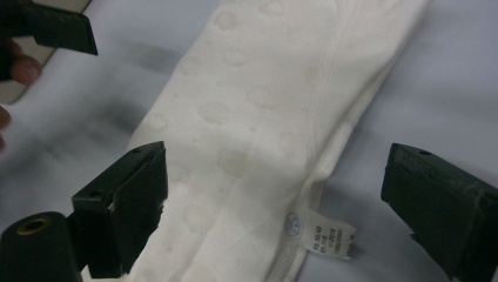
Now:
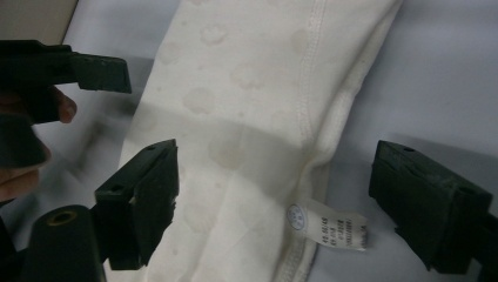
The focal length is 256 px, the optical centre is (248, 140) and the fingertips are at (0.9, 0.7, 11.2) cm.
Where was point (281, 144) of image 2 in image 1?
[287, 159]
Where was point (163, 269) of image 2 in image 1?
[155, 265]
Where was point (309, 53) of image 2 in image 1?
[319, 88]
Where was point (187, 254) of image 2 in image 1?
[181, 252]
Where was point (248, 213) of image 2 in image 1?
[248, 217]
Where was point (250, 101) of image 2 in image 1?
[262, 119]
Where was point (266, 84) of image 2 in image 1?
[278, 106]
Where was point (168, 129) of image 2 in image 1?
[179, 133]
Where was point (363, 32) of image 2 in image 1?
[365, 78]
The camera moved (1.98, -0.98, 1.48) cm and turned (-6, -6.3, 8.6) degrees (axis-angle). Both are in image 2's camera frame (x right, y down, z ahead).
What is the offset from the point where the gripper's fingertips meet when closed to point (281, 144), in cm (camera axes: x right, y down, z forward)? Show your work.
Same point in image 1: (287, 159)
Lens distortion: small
Without the rotation = (287, 159) rotated by (6, 6.3, -8.6) degrees = (317, 124)
Disparity in x = 317 - 281 = 36 px
Pixels from centre = 317 - 248 = 69 px
Depth = (focal length * move right - pixels from centre * move ahead) / disparity = (256 * 1.98 - 69 * 1.48) / 36 = (506.88 - 102.12) / 36 = 404.76 / 36 = 11.2 cm
Right of the camera = (x - centre x) * depth / focal length = (281 - 248) * 11.2 / 256 = 1.4 cm
Down from the camera = (y - centre y) * depth / focal length = (144 - 140) * 11.2 / 256 = 0.2 cm
Offset = (right, down, depth) - fingertips = (1.4, 0.2, 11.2) - (0.9, 0.7, 11.2) = (0.5, -0.5, 0.0) cm
Is that point where the fingertips would close? yes
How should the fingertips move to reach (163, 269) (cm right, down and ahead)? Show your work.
Same point in image 1: (155, 265)
Lens distortion: small
Without the rotation = (155, 265) rotated by (6, 6.3, -8.6) degrees = (205, 240)
Disparity in x = 205 - 163 = 42 px
Pixels from centre = 205 - 248 = -43 px
Depth = (focal length * move right - pixels from centre * move ahead) / disparity = (256 * 1.98 - (-43) * 1.48) / 42 = (506.88 - (-63.64)) / 42 = 570.52 / 42 = 13.6 cm
Right of the camera = (x - centre x) * depth / focal length = (163 - 248) * 13.6 / 256 = -4.5 cm
Down from the camera = (y - centre y) * depth / focal length = (269 - 140) * 13.6 / 256 = 6.9 cm
Offset = (right, down, depth) - fingertips = (-4.5, 6.9, 13.6) - (0.9, 0.7, 11.2) = (-5.4, 6.2, 2.4) cm
Is that point where the fingertips would close? no
